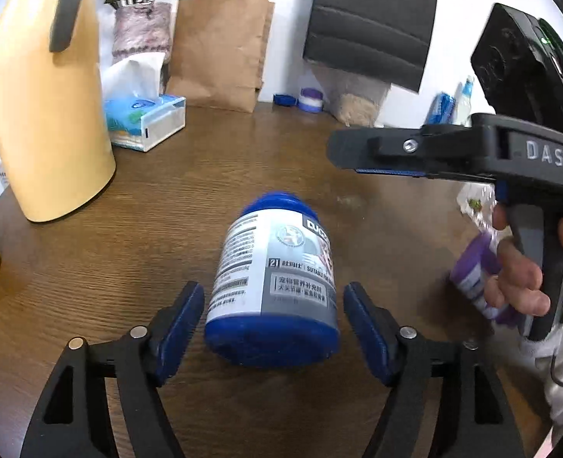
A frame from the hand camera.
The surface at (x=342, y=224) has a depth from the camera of 22.9cm.
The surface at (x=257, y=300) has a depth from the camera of 8.8cm.
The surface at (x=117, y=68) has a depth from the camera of 21.6cm.
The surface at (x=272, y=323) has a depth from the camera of 8.3cm.
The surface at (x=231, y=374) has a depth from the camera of 11.8cm.
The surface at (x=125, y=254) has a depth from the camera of 15.9cm.
